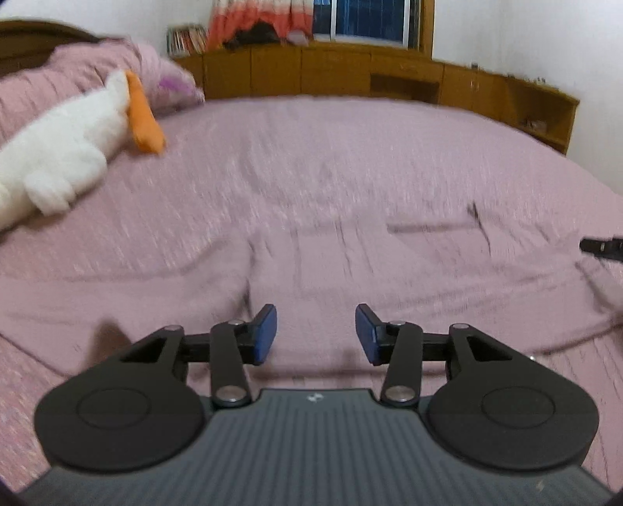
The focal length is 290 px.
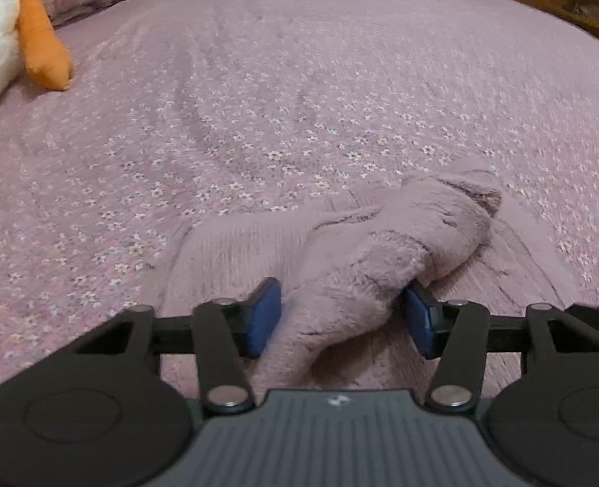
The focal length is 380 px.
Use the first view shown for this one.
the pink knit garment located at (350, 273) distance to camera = 253 millimeters.
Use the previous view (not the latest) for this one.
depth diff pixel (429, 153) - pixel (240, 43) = -1220 millimeters.
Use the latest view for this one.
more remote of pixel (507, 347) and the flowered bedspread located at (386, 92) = The flowered bedspread located at (386, 92).
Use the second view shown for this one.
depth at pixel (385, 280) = 136 millimeters.
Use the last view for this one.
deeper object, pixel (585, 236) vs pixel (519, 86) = Pixel (519, 86).
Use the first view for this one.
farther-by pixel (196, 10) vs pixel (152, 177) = 1344 millimeters.
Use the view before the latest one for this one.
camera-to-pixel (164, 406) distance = 50 millimeters.
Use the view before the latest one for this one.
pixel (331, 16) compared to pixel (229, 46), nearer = Pixel (229, 46).
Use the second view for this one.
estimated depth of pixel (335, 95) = 417 millimeters.
